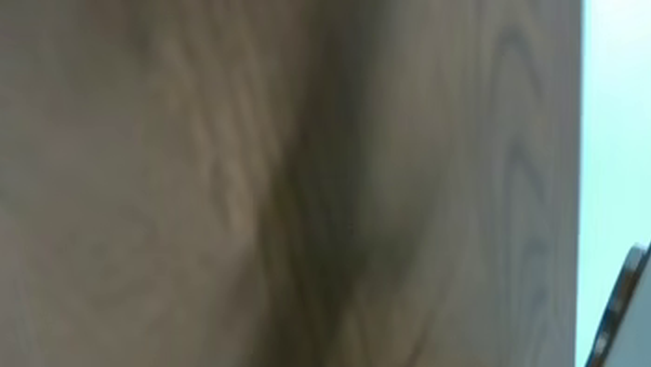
Work out how far the spot at pixel (315, 207) is from the camera's viewpoint. In mm, please. A rough figure will do. Format: JSON
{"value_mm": 368}

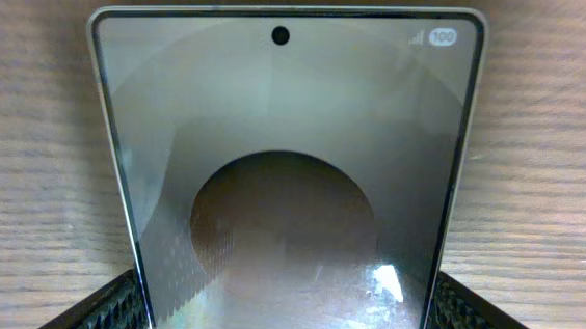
Work out how far the spot at pixel (502, 38) is from the camera's viewpoint. In mm, please. A rough figure will do. Format: JSON
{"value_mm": 81}

